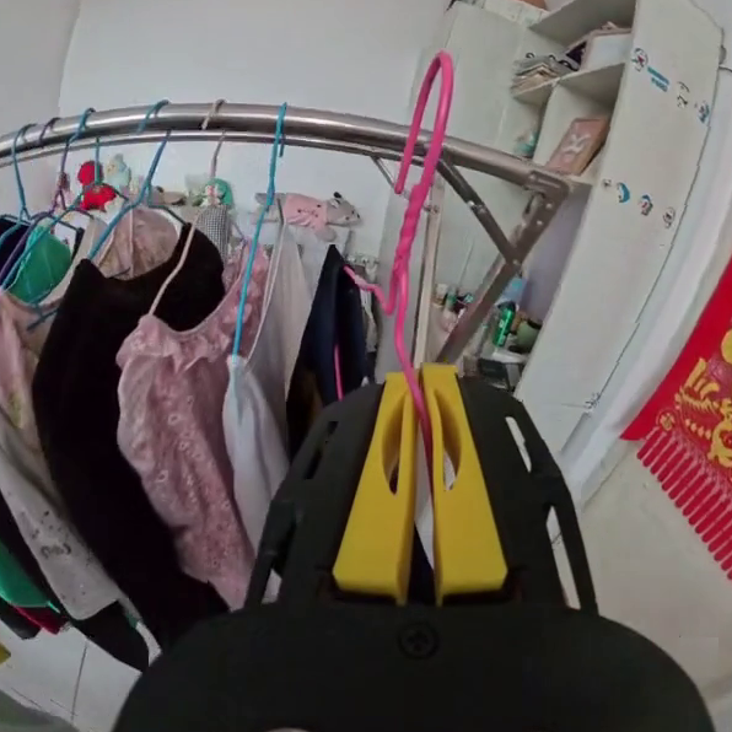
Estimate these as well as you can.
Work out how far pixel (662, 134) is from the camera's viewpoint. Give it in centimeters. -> That's 50.6 cm.
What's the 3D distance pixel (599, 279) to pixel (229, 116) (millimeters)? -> About 840 mm.
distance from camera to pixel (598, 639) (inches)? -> Close to 1.4 in.
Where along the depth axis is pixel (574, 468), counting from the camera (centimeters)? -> Close to 94.0 cm.
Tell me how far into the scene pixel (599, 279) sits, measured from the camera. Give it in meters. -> Depth: 0.714 m.
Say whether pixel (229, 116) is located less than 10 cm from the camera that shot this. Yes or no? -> no
